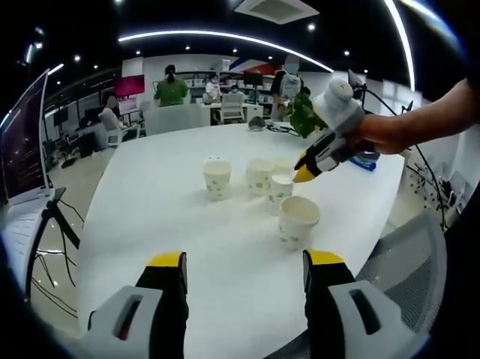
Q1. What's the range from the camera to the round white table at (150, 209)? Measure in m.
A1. 0.361 meters

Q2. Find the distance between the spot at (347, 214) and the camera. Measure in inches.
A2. 14.8 inches

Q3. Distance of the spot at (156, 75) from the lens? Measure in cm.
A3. 296.1 centimeters

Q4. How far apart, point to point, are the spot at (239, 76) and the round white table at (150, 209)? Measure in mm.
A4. 4830 millimeters

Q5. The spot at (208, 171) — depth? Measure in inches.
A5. 15.1 inches

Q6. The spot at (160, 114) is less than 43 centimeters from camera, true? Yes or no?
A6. No

